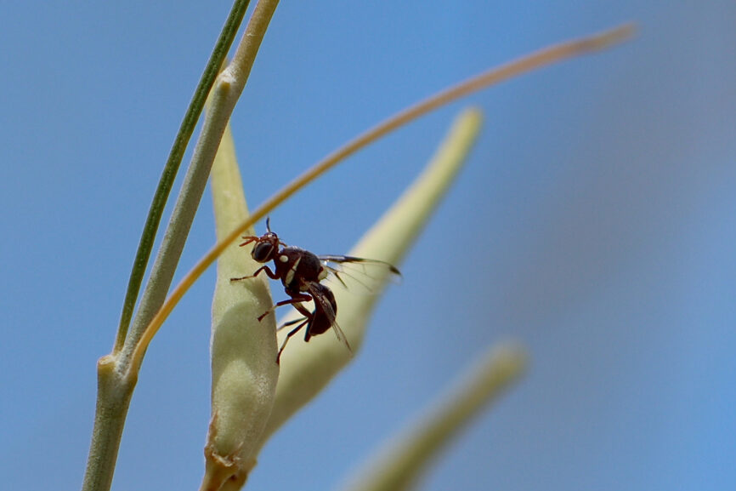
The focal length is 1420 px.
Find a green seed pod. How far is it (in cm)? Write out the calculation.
Location: (237, 328)
Opposite edges: (227, 130), (242, 462)
Apparent size = √((242 − 227)² + (462 − 130)²) = 332 px
True size ≈ 1.8 cm
Distance = focal length × true size / apparent size = 1420 × 1.8 / 332 = 7.7 cm
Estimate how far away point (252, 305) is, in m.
0.08
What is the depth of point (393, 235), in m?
0.09
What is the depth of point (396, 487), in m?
0.09
